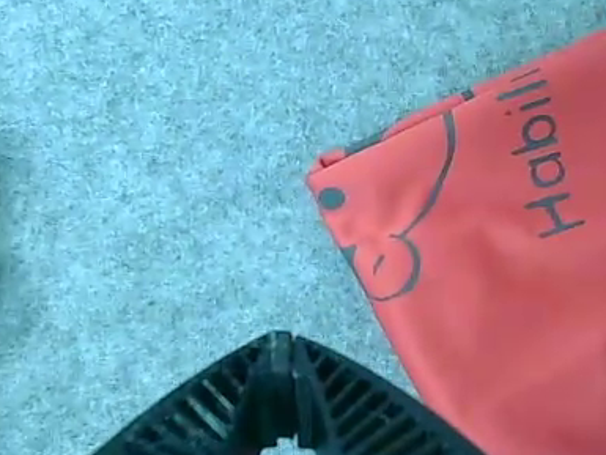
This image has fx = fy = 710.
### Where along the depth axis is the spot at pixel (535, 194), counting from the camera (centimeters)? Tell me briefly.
It's 25.9 cm away.

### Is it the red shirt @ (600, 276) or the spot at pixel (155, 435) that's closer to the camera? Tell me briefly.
The spot at pixel (155, 435), by the look of it.

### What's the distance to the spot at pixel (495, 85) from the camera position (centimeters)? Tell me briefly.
26.5 cm.

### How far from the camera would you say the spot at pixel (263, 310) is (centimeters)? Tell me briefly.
Close to 28.2 cm.

